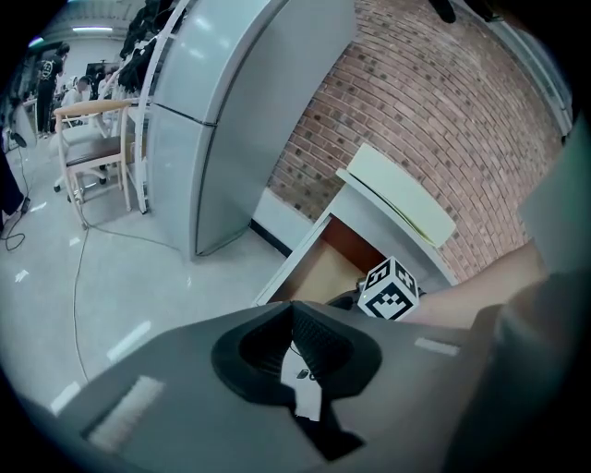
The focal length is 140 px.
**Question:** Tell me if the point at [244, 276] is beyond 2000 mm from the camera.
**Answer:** No

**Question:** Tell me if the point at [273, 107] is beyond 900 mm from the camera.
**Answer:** No

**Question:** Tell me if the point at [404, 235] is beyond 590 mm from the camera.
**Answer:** No

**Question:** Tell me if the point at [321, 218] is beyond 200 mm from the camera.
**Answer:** Yes

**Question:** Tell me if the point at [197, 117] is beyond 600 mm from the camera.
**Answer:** No

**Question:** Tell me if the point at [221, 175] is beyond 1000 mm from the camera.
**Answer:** No

